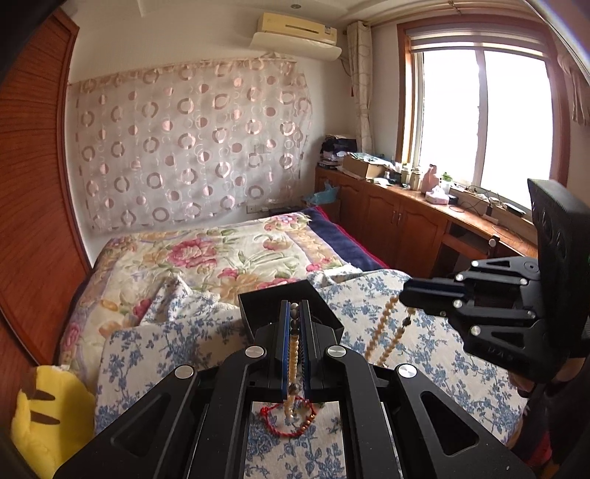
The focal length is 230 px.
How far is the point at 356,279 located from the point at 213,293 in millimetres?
570

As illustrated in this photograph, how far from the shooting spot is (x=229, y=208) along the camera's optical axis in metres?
2.099

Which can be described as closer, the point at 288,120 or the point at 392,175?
the point at 392,175

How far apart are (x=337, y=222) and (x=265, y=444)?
1.988 meters

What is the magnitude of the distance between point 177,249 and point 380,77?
90.39 inches

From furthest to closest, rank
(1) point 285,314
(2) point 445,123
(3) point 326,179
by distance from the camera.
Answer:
(3) point 326,179 → (2) point 445,123 → (1) point 285,314

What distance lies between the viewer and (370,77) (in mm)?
1653

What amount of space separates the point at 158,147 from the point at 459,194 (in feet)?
7.962

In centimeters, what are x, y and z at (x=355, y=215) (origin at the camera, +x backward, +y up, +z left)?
(-189.6, 30.6, -52.7)

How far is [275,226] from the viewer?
1411 mm

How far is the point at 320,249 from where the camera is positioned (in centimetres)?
120.4

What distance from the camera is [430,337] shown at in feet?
1.126

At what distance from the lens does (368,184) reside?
1.682 m

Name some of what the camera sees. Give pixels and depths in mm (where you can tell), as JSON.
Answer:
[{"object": "thin pearl strand", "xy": [293, 354]}, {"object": "red cord bracelet", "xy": [288, 424]}, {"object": "yellow plush toy", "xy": [48, 416]}, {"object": "necklace", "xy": [385, 332]}, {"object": "wooden cabinet", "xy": [406, 217], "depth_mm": 1424}]

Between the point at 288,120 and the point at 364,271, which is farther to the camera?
the point at 288,120

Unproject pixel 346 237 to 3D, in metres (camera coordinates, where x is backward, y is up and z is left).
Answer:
(-1.306, 0.078, -0.302)

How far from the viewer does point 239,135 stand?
5.931 feet

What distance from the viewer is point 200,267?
100.6cm
